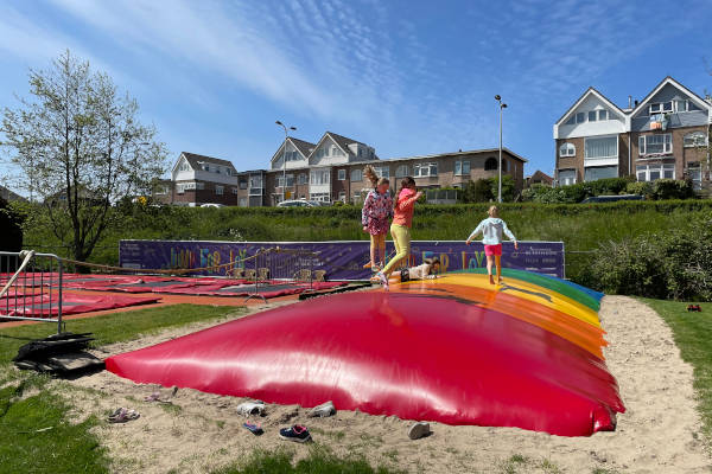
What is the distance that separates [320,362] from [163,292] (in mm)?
10759

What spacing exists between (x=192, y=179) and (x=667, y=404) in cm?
6238

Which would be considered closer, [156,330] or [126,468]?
[126,468]

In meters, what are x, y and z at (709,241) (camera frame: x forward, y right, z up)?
(13.13, 10.51, -0.12)

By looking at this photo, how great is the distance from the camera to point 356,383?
3846mm

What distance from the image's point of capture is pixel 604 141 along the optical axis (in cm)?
3912

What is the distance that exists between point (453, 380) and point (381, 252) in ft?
14.3

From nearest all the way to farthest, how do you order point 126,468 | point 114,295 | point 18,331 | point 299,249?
point 126,468
point 18,331
point 114,295
point 299,249

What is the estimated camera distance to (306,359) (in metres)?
4.18

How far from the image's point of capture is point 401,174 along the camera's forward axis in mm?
44875

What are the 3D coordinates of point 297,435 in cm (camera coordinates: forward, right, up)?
(321, -43, -144)

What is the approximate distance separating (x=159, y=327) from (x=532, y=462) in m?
6.43

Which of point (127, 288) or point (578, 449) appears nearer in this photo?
point (578, 449)

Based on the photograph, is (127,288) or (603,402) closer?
(603,402)

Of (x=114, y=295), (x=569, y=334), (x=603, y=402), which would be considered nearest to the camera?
(x=603, y=402)

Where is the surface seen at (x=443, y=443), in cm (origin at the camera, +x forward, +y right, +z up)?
(316, 62, -148)

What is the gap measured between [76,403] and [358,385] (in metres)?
2.52

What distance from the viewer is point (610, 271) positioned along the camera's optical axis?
1411 centimetres

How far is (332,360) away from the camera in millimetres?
4090

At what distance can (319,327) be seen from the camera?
4.57m

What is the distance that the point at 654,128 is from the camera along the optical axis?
3709 centimetres

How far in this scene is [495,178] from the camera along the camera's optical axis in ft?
124

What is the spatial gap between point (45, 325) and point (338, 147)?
44.2m
